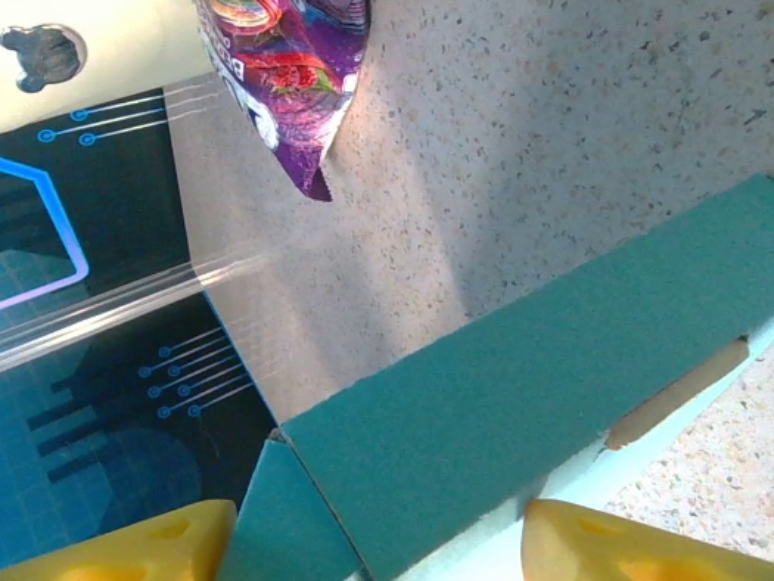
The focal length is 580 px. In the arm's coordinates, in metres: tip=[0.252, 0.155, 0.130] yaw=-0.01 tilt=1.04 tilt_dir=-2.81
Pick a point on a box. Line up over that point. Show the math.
Box: at (549, 384)
Where the gripper would land: (382, 530)
Gap right in the image ≈ 0.000 m
Gap up in the image ≈ 0.016 m
Image right, in the arm's axes = (cos(yaw), sin(yaw)) = (cos(-0.01), sin(-0.01)) = (1.000, -0.010)
Image up, in the arm's axes = (-sin(yaw), cos(yaw)) = (0.010, 1.000)
Move = gap right * image right + gap up * image up = 0.000 * (1.000, -0.010) + 0.016 * (0.010, 1.000) = (0.000, 0.016) m
Goal = tip + move = (0.252, 0.155) + (0.000, 0.016) = (0.252, 0.171) m
Distance to move = sqrt(0.000^2 + 0.016^2) = 0.016 m
Lined up to begin with (within 0.02 m)? 0.016 < 0.02, so yes
